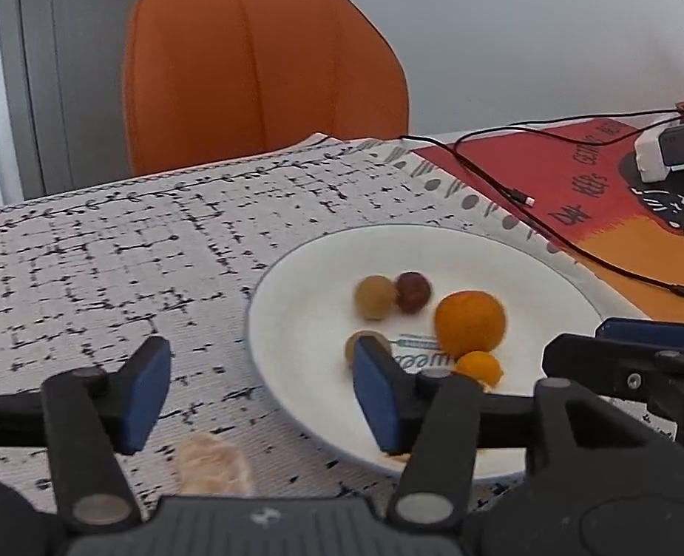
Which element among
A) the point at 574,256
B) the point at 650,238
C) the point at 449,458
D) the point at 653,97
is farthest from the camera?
the point at 653,97

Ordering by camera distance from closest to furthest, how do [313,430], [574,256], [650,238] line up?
1. [313,430]
2. [574,256]
3. [650,238]

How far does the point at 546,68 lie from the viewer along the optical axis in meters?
0.930

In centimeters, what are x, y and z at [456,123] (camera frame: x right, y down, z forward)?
(26.1, -33.7, 117.3)

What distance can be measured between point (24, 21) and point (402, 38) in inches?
41.38

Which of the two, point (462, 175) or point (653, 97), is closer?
point (462, 175)

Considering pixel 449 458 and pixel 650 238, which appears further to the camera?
pixel 650 238

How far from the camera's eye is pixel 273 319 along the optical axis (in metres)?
0.296

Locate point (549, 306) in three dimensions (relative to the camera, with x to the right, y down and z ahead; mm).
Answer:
(132, 20, 332)

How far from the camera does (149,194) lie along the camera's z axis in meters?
0.458

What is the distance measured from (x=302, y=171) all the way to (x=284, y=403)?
323 millimetres

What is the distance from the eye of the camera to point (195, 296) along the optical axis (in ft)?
1.134

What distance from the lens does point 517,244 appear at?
430 mm

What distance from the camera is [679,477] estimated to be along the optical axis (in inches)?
2.45

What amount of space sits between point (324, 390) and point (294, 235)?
6.51 inches

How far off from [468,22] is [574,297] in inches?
35.92

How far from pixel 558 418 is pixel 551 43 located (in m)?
0.992

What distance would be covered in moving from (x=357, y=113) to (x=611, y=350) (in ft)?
2.461

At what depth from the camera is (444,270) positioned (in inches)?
14.44

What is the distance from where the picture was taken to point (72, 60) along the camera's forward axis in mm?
1385

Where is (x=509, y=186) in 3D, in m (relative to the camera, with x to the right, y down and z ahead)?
(0.175, -0.091, 0.549)

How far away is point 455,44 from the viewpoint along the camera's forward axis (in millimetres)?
1102

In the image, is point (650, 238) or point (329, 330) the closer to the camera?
point (329, 330)
